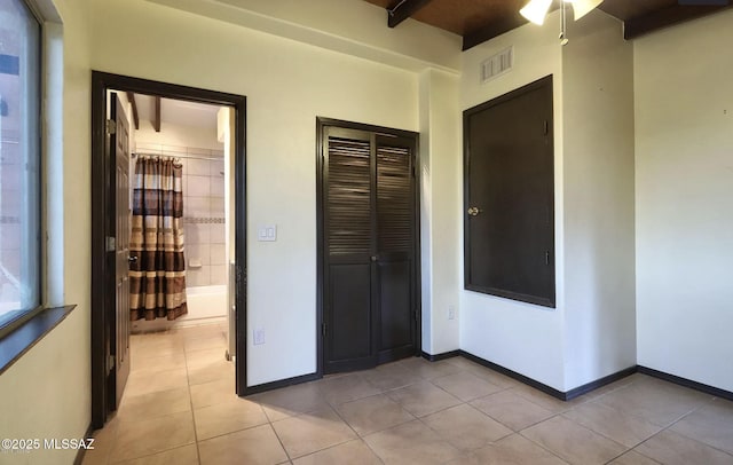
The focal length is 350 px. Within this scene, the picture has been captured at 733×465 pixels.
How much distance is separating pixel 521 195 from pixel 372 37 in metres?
1.63

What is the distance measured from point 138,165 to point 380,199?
3.05m

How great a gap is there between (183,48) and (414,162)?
1884mm

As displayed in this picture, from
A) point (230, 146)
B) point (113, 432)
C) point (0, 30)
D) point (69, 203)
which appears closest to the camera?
point (0, 30)

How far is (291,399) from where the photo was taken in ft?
7.73

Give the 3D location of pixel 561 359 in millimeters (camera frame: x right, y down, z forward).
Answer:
(1301, 843, 2336)

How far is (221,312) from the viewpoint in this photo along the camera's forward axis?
4.38 meters

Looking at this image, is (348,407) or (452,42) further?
(452,42)

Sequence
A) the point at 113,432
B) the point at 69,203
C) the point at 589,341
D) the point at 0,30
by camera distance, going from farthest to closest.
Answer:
the point at 589,341
the point at 113,432
the point at 69,203
the point at 0,30

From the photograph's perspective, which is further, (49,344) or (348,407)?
(348,407)

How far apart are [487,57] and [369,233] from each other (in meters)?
1.73

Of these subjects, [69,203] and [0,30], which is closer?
[0,30]

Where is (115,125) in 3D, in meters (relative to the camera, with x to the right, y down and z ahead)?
(-1.56, -0.67, 2.18)

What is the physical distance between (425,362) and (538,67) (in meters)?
2.44

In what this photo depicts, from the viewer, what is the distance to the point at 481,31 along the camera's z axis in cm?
292

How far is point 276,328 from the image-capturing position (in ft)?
8.21

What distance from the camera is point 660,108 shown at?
2.62 m

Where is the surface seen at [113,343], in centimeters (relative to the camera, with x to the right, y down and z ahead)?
(-158, 69, 220)

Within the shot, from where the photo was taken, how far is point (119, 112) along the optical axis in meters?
2.32

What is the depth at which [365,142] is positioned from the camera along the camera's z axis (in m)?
2.87

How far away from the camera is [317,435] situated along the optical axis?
1.94 m

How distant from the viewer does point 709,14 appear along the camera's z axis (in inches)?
92.8

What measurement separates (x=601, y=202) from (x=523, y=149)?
0.67 meters
